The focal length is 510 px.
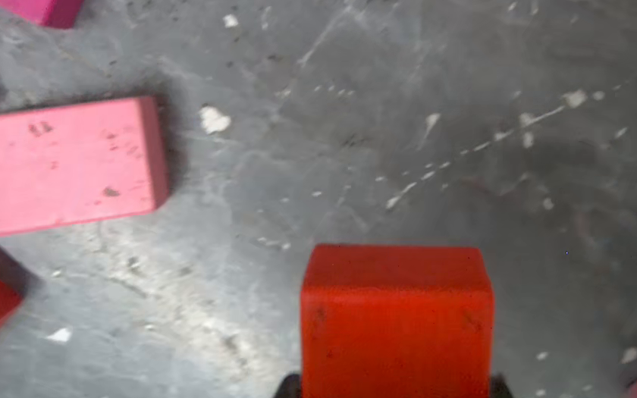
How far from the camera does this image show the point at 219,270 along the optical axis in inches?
6.33

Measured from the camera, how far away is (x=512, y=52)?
147 mm

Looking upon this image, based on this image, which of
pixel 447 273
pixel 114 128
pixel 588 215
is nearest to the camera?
pixel 447 273

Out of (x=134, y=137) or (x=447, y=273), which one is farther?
(x=134, y=137)

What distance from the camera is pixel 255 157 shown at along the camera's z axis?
154 millimetres

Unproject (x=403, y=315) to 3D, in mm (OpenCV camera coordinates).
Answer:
(13, 16, 79)

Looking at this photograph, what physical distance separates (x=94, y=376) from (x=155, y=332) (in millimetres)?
20

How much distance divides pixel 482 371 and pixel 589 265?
0.341 ft

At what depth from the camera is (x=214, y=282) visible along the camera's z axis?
0.161 m

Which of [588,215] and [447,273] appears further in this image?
[588,215]

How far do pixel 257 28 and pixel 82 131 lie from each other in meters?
0.051

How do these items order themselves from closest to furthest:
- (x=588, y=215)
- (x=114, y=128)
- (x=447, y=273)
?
(x=447, y=273) < (x=114, y=128) < (x=588, y=215)

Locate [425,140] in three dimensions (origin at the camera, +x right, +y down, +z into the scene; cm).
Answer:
(3.3, -1.7, 15.3)

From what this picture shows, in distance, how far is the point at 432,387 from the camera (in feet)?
0.271

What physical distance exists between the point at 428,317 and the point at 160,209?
10.0 cm

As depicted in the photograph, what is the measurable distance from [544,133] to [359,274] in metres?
0.100

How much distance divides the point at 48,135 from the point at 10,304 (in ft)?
0.153

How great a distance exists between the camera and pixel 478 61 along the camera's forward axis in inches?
5.83

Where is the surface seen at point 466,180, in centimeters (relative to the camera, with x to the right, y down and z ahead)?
(4.7, -0.6, 15.6)

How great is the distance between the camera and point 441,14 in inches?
5.70

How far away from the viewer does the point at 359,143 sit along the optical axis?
153 millimetres

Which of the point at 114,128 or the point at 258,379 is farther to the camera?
the point at 258,379

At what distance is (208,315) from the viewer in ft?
0.536
